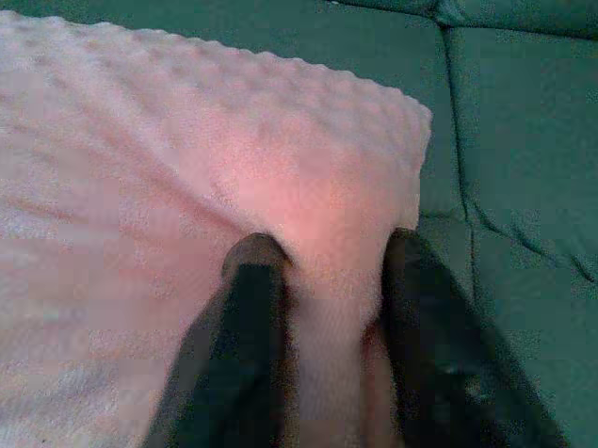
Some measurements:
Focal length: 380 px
Which of these is closer to the viewer: the point at 395,131 or the point at 274,247? Answer in a sentence.
It's the point at 274,247.
Could you estimate how far the point at 14,52 is from the camera, in m? Tell me briefly.
0.137 m from the camera.
Length of the straight line joining the point at 260,250 and the point at 40,282, in m? Tell me briefly.
Roughly 0.052 m in a straight line.
Please report the distance between the lens and the point at 40,282. [m] Tell me briefly.
Close to 0.086 m.
How far does the camera sit from the point at 260,250, in m? Answer in a sentence.
It's about 0.077 m away.
Looking at this photo, what's the depth of the point at 381,380, in m? Tell me briefly.
0.075 m or so.
Give me the depth of the point at 122,369. [m] Answer in a sentence.
I'd estimate 0.077 m.
